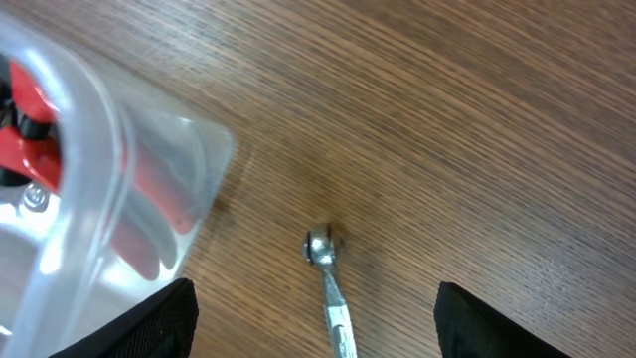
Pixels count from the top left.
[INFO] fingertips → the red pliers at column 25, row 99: 14.2 cm.
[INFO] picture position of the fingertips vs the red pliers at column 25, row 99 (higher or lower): Lower.
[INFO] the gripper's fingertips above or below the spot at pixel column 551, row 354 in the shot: Above.
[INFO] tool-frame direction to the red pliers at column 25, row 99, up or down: Up.
